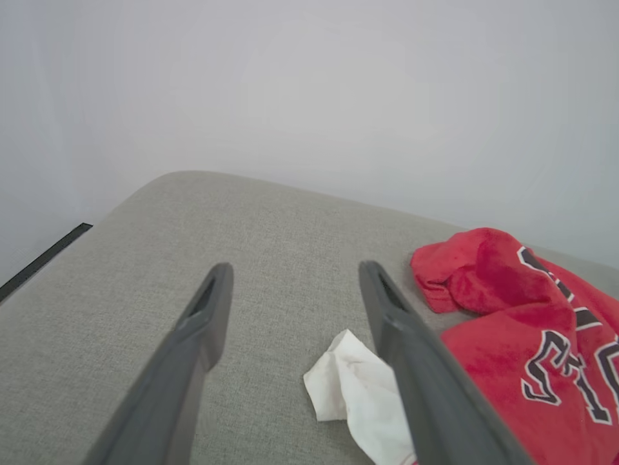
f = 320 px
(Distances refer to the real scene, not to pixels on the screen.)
Q: Can you measure point (58, 84) to point (509, 144)? No need to be exact.
A: 85 cm.
Q: whether point (603, 305) is farther from the viewer than point (509, 144)
Write 1 for yes and 0 for no.
A: 0
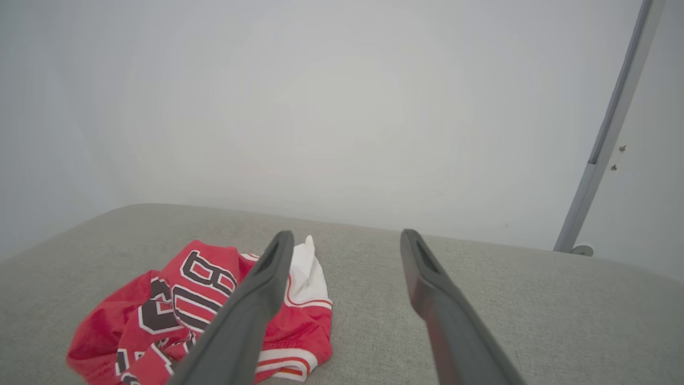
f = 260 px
Q: Can you measure point (421, 126) to point (243, 83)? No need to be exact.
A: 39 cm.
Q: whether point (565, 331) is farther from the viewer than point (243, 83)
Write 1 for yes and 0 for no.
A: 0
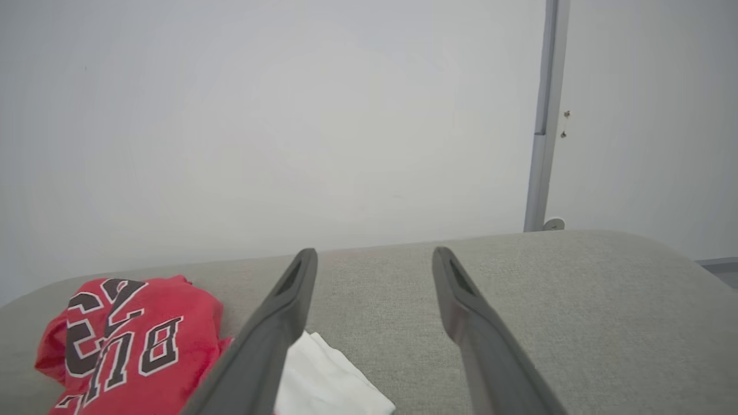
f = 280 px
Q: Can you measure point (504, 168) to point (362, 362)? No need to be exact.
A: 43 cm.
Q: whether point (362, 362) is farther from the viewer than point (297, 26)
Write 1 for yes and 0 for no.
A: 0
